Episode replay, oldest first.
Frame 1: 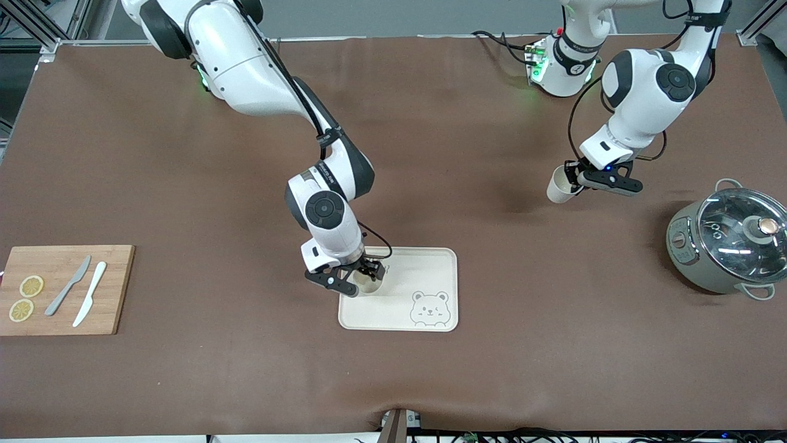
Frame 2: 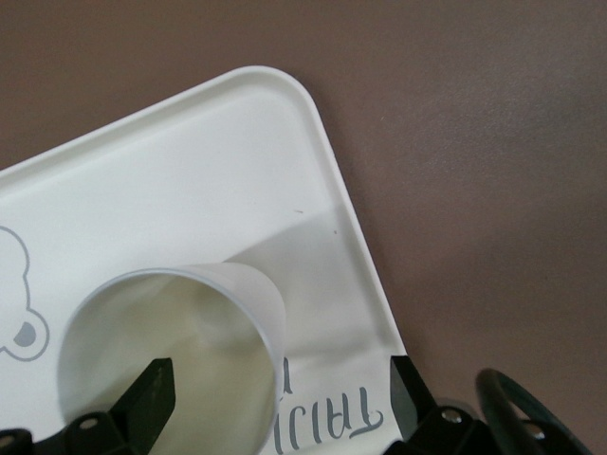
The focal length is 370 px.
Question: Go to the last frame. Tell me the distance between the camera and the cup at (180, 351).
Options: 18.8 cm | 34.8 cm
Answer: 18.8 cm

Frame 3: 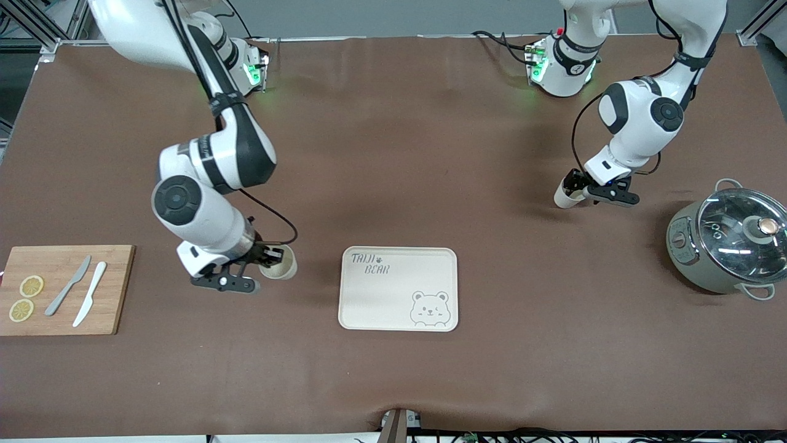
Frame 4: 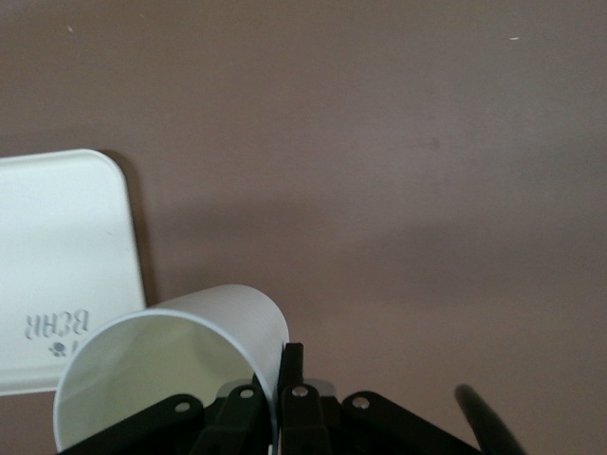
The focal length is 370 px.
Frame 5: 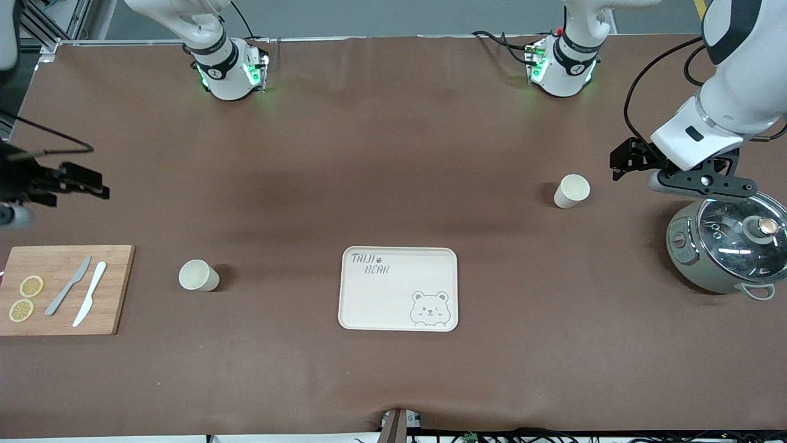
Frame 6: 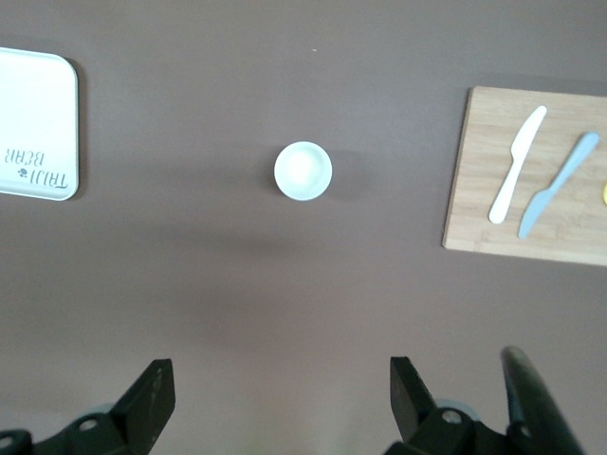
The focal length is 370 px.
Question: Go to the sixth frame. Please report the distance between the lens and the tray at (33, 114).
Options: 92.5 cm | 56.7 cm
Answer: 56.7 cm

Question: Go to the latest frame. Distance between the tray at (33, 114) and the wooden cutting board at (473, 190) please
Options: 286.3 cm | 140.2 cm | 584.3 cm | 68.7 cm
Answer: 68.7 cm

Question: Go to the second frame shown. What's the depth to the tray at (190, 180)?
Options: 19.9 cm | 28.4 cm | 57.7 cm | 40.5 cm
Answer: 19.9 cm

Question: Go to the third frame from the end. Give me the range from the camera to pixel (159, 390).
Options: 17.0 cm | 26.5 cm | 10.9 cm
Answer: 17.0 cm

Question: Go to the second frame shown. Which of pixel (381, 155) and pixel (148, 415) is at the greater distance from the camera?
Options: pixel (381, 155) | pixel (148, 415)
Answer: pixel (381, 155)

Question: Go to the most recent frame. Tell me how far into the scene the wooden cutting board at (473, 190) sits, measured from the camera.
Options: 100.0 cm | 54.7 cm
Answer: 54.7 cm

